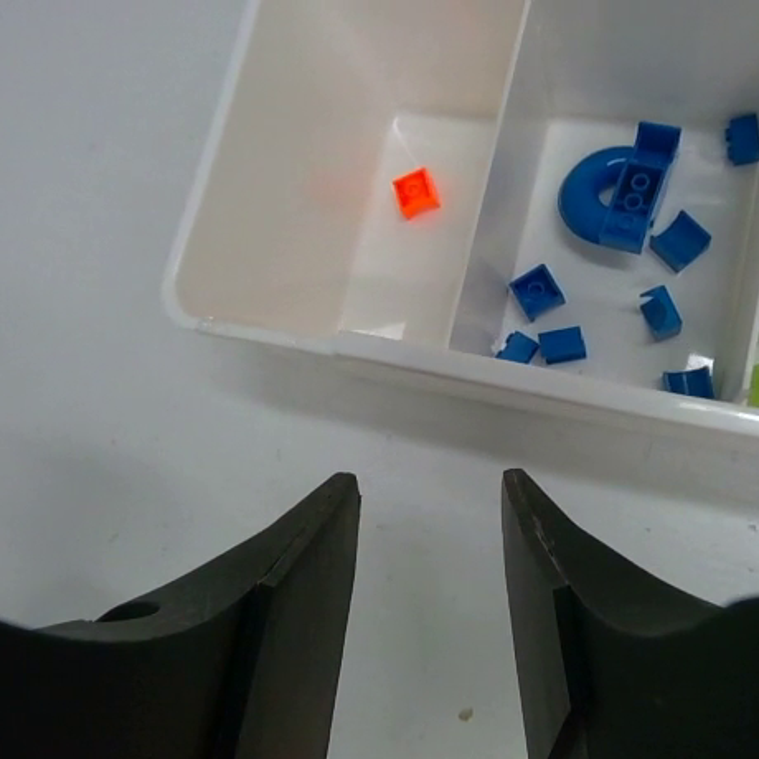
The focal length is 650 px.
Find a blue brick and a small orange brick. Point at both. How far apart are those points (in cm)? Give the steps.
Blue brick: at (560, 345), depth ≈ 24.4 cm
Small orange brick: at (418, 193), depth ≈ 28.0 cm
Offset across the image ≈ 8.8 cm
Depth offset = 28.0 - 24.4 = 3.6 cm
Distance = √(offset across the image² + depth offset²) = √(8.8² + 3.6²) = 9.5 cm
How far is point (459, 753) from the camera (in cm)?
24.4
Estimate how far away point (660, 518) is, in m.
0.240
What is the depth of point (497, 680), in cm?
24.5
